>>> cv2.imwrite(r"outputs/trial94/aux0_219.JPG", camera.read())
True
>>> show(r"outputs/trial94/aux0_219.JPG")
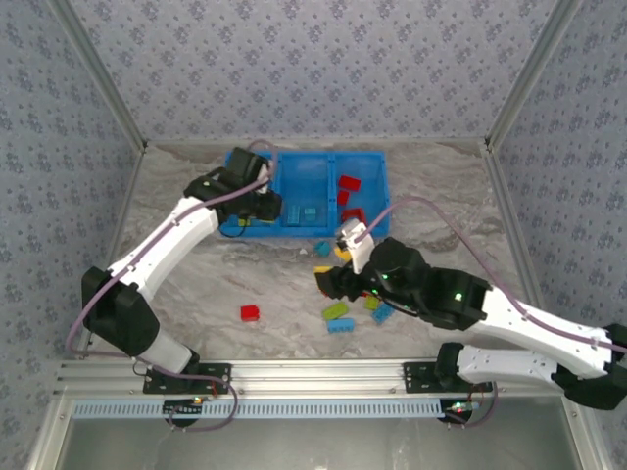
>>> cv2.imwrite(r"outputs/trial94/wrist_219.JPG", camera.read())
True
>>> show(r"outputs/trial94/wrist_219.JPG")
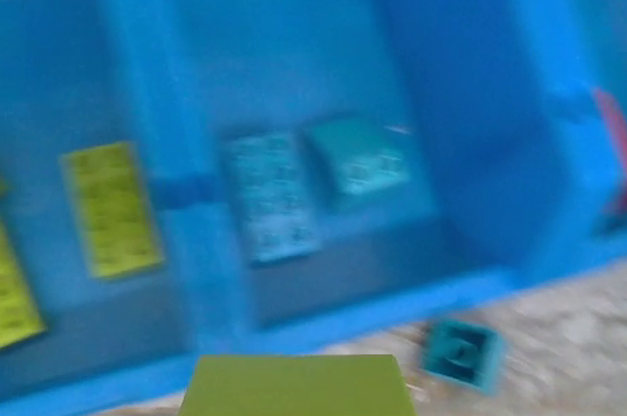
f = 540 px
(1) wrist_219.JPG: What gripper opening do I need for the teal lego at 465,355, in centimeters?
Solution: 4.2 cm
